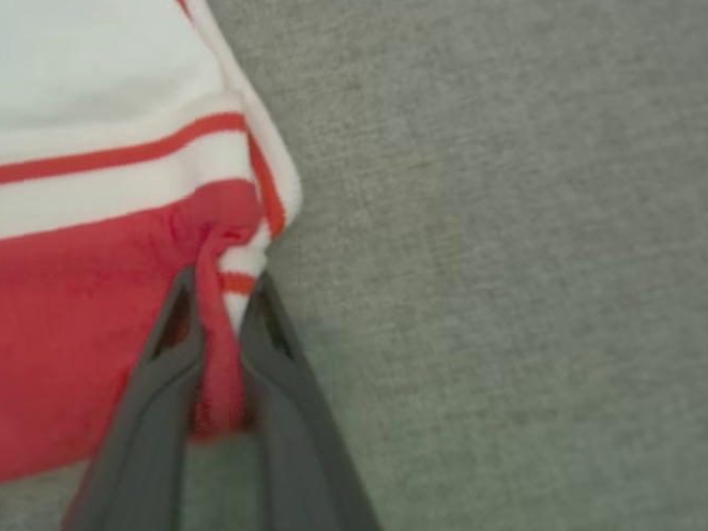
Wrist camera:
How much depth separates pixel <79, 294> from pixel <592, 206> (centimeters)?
2.0 cm.
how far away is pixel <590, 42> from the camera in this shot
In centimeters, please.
11.3 cm.
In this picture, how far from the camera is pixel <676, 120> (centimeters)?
11.3 cm.
